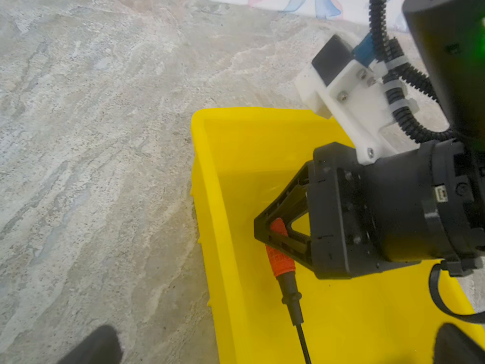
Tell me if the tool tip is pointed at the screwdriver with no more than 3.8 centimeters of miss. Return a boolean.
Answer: False
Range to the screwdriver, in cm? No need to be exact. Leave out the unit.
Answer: 23
